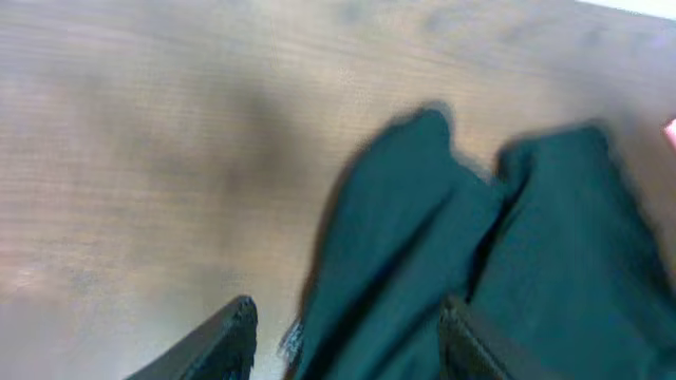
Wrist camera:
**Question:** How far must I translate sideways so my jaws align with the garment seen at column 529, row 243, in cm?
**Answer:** About 18.0 centimeters right.

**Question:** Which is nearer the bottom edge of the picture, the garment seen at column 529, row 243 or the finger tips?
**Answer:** The finger tips are closer to the bottom edge than the garment seen at column 529, row 243.

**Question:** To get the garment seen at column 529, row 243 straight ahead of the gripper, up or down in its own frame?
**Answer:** Move down.

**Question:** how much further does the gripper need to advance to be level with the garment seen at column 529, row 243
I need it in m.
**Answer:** 0.200 meters from the fingertips.

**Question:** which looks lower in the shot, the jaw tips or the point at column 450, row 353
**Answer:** In the shot, the point at column 450, row 353 appears lower than the jaw tips.

